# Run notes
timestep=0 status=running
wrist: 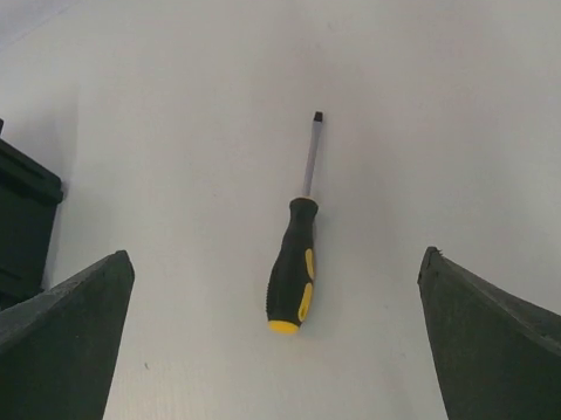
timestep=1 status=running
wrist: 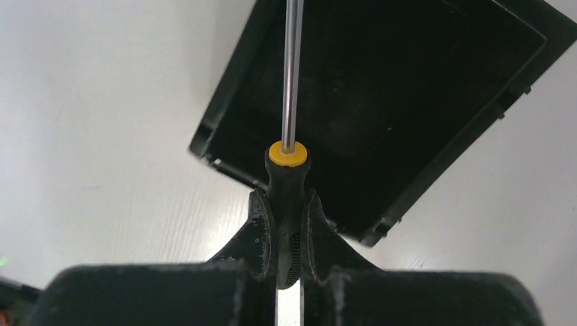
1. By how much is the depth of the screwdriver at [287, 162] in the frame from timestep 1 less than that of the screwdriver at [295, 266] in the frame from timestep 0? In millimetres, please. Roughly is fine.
161 millimeters.
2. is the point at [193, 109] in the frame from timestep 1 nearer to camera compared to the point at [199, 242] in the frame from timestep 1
Yes.
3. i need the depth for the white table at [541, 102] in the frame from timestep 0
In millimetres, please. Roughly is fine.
277 millimeters.
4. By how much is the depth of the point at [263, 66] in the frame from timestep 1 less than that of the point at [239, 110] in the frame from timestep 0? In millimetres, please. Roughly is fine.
147 millimeters.
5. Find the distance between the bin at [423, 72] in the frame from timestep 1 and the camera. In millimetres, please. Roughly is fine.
210 millimeters.
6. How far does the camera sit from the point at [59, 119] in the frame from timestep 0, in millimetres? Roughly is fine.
462 millimeters.
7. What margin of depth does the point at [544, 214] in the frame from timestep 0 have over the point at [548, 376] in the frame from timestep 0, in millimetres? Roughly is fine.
171 millimeters.
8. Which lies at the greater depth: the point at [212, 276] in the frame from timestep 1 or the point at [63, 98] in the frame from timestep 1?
The point at [63, 98] in the frame from timestep 1.
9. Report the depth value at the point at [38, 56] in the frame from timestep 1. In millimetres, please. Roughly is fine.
248 millimeters.
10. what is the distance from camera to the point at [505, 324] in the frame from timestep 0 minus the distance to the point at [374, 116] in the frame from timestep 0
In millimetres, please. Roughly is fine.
-224 millimeters.
